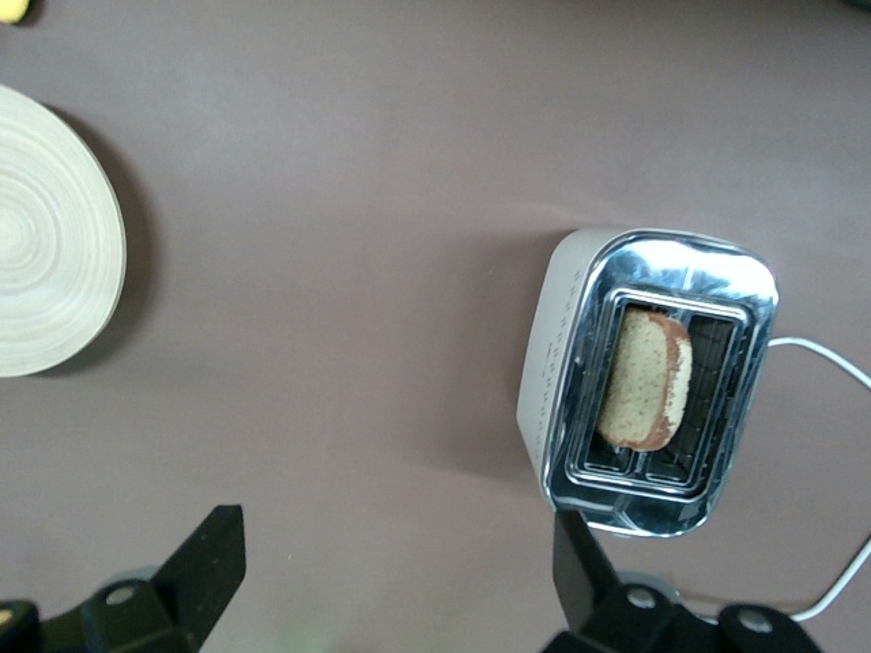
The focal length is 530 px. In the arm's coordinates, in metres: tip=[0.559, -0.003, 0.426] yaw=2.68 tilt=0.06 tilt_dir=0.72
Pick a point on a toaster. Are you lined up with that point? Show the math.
Toaster: pixel (697, 279)
Going straight down, the gripper lands at: (433, 317)
Gap right in the picture ~ 0.202 m
Gap up in the picture ~ 0.054 m
Picture right, in the arm's axes = (cos(yaw), sin(yaw)) = (cos(2.68), sin(2.68)) = (-0.895, 0.445)
Picture up, in the arm's axes = (-sin(yaw), cos(yaw)) = (-0.445, -0.895)
Move = gap right * picture right + gap up * picture up = 0.202 * (-0.895, 0.445) + 0.054 * (-0.445, -0.895) = (-0.205, 0.042) m
Target = tip + move = (0.559, -0.003) + (-0.205, 0.042) = (0.354, 0.039) m
Distance to move = sqrt((-0.205)**2 + 0.042**2) = 0.209 m
Lined up (within 0.02 m)? 0.209 >= 0.02, so no
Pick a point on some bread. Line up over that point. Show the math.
Bread: pixel (651, 366)
Going straight down, the gripper lands at: (433, 317)
Gap right in the picture ~ 0.162 m
Gap up in the picture ~ -0.007 m
Picture right, in the arm's axes = (cos(yaw), sin(yaw)) = (cos(2.68), sin(2.68)) = (-0.895, 0.445)
Picture up, in the arm's axes = (-sin(yaw), cos(yaw)) = (-0.445, -0.895)
Move = gap right * picture right + gap up * picture up = 0.162 * (-0.895, 0.445) + (-0.007) * (-0.445, -0.895) = (-0.142, 0.078) m
Target = tip + move = (0.559, -0.003) + (-0.142, 0.078) = (0.417, 0.075) m
Distance to move = sqrt((-0.142)**2 + 0.078**2) = 0.162 m
Lined up before moving (within 0.02 m)? 0.162 >= 0.02, so no
